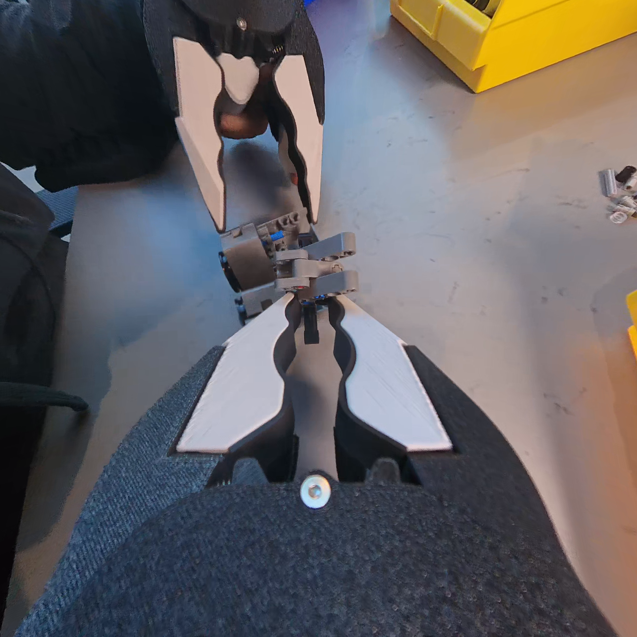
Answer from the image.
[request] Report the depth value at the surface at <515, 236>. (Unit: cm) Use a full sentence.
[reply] The distance between the lens and the surface at <515, 236> is 19.4 cm.
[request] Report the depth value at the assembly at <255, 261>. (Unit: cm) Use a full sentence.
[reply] The distance between the lens and the assembly at <255, 261> is 16.8 cm.
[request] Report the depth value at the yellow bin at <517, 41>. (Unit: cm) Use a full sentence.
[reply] The distance between the lens and the yellow bin at <517, 41> is 21.9 cm.
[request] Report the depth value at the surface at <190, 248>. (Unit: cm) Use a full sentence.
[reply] The distance between the lens and the surface at <190, 248> is 23.3 cm.
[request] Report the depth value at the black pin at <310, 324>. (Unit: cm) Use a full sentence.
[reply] The distance between the lens and the black pin at <310, 324> is 14.1 cm.
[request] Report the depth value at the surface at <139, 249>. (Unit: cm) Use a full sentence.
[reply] The distance between the lens and the surface at <139, 249> is 24.1 cm.
